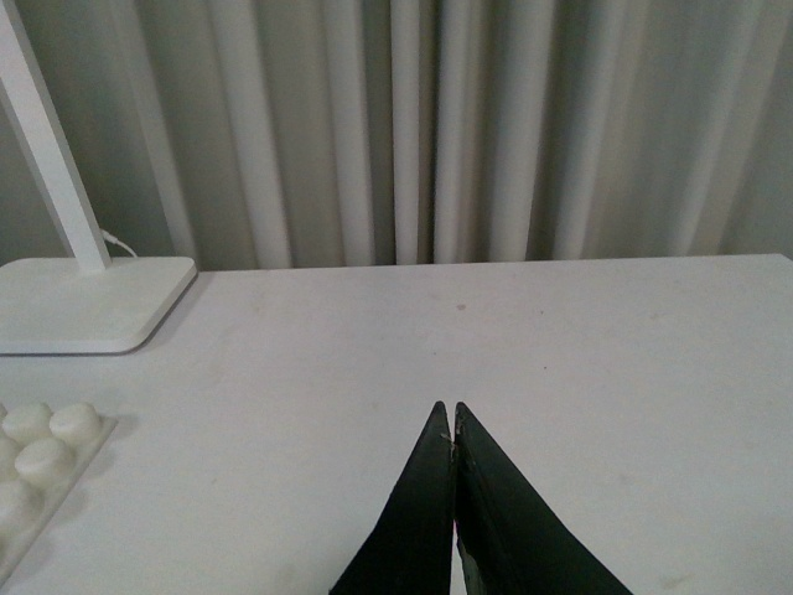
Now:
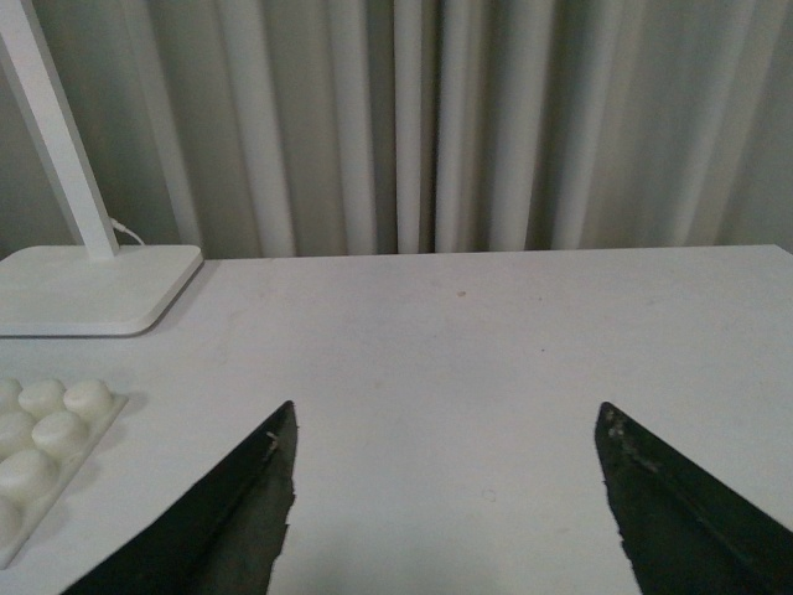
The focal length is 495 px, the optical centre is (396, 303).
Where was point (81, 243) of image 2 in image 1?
[71, 255]
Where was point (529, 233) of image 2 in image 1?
[530, 242]
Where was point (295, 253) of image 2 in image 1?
[291, 263]
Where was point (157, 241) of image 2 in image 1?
[150, 252]
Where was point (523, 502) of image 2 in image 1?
hidden
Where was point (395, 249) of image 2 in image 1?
[393, 259]
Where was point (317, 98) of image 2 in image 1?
[313, 105]
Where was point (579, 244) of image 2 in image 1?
[581, 253]
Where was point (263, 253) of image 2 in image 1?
[258, 263]
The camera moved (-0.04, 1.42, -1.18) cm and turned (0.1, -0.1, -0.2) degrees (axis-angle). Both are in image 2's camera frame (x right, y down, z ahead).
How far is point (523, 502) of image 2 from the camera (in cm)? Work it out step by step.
Same point in image 1: hidden, so can't triangulate
Estimated depth ≈ 28.3 cm
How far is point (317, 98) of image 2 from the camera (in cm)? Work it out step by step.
Same point in image 1: (313, 105)
Lens distortion: small
Without the rotation = (313, 105) rotated by (-0.1, 0.1, 0.2) degrees = (315, 106)
Parallax in y = 106 - 98 = 8 px, too small to triangulate
Estimated depth ≈ 54.0 cm
